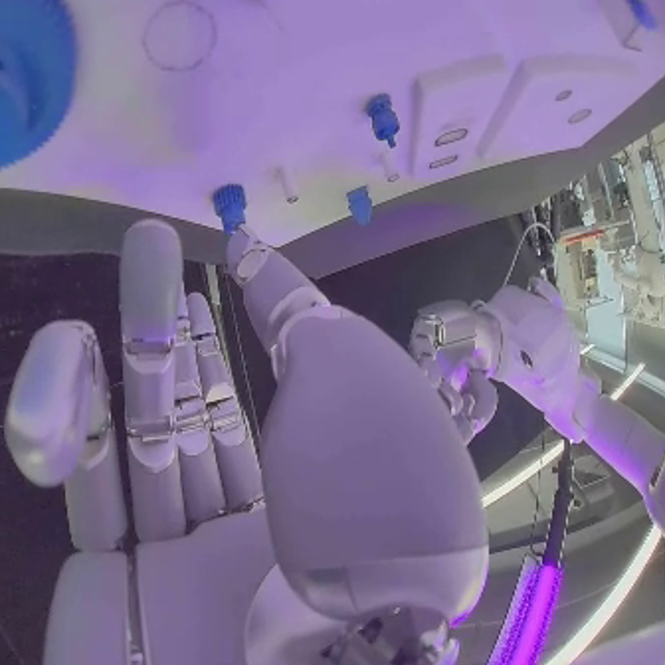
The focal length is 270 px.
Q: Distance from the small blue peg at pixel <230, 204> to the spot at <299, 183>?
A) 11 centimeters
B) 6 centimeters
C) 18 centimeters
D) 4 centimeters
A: B
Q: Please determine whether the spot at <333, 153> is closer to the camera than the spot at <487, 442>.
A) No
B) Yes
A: B
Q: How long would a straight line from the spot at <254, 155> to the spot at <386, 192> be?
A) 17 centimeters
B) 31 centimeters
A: A
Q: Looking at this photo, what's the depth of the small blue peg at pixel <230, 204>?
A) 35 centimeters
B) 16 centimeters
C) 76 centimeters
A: B
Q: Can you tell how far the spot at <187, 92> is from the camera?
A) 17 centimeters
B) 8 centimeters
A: B
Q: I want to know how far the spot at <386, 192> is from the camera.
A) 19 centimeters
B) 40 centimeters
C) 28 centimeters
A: C
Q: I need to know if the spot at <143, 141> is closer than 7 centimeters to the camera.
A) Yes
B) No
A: B
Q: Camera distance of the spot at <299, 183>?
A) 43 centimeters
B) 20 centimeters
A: B
